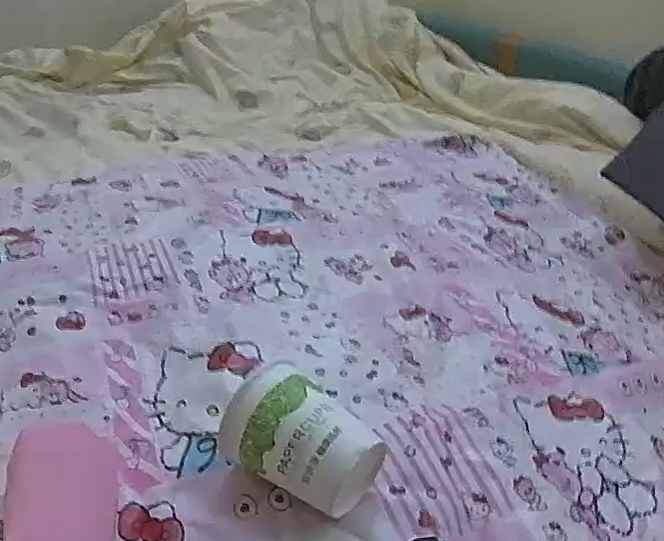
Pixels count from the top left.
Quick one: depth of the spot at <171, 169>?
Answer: roughly 0.865 metres
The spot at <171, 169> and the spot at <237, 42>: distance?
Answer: roughly 0.655 metres
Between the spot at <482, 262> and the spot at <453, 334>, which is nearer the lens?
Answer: the spot at <453, 334>
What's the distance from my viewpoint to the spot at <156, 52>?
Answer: roughly 1.376 metres
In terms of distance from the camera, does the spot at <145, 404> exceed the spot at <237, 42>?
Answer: no
